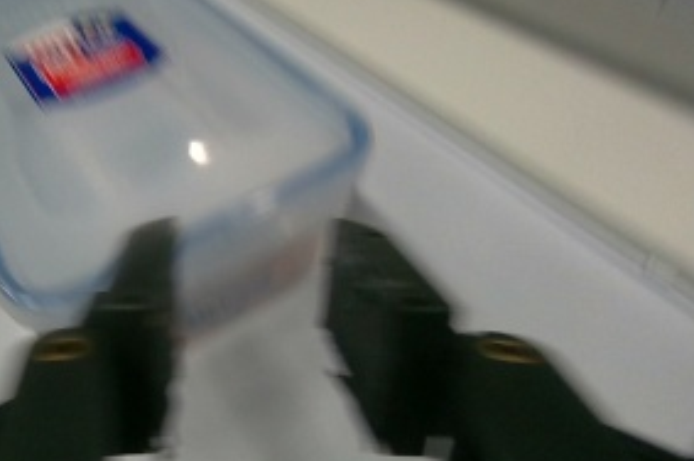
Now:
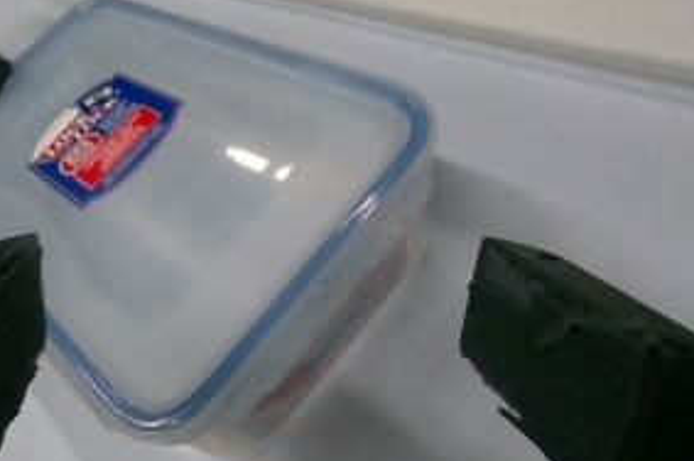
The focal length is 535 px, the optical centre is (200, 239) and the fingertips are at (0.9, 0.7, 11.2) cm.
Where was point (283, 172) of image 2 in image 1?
[219, 148]
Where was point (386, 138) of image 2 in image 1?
[319, 147]
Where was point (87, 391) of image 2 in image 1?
out of view
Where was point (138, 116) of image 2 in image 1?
[124, 51]
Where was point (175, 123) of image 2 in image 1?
[151, 76]
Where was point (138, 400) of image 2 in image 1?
[21, 279]
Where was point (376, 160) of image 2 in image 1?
[297, 162]
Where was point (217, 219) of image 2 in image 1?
[148, 163]
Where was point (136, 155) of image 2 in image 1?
[108, 84]
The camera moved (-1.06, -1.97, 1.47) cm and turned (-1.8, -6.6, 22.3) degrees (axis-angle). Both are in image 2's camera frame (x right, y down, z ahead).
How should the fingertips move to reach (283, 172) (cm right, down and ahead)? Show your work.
In image 1: (219, 148)
Lens distortion: small
Corrected for the turn = (219, 148) rotated by (1.8, 6.6, -22.3) degrees = (240, 118)
Disparity in y = 118 - 172 = -54 px
Pixels from centre = 118 - 239 = -121 px
Depth = (focal length * move down - pixels from centre * move ahead) / disparity = (535 * (-1.97) - (-121) * 1.47) / (-54) = (-1053.95 - (-177.87)) / (-54) = -876.08 / (-54) = 16.2 cm
Right of the camera = (x - centre x) * depth / focal length = (283 - 200) * 16.2 / 535 = 2.5 cm
Down from the camera = (y - centre y) * depth / focal length = (172 - 239) * 16.2 / 535 = -2.0 cm
From the fingertips = (right, down, depth) - fingertips = (2.5, -2.0, 16.2) - (0.9, 0.7, 11.2) = (1.6, -2.7, 5.0) cm
If I closed now, would that point be between the fingertips? no
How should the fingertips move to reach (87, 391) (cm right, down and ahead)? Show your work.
In image 1: out of view, so can't triangulate
Estimated depth ≈ 14.5 cm
Right of the camera = (x - centre x) * depth / focal length = (87 - 200) * 14.5 / 535 = -3.1 cm
Down from the camera = (y - centre y) * depth / focal length = (391 - 239) * 14.5 / 535 = 4.1 cm
From the fingertips = (right, down, depth) - fingertips = (-3.1, 4.1, 14.5) - (0.9, 0.7, 11.2) = (-4.0, 3.4, 3.3) cm
If I closed now, would that point be between the fingertips? no
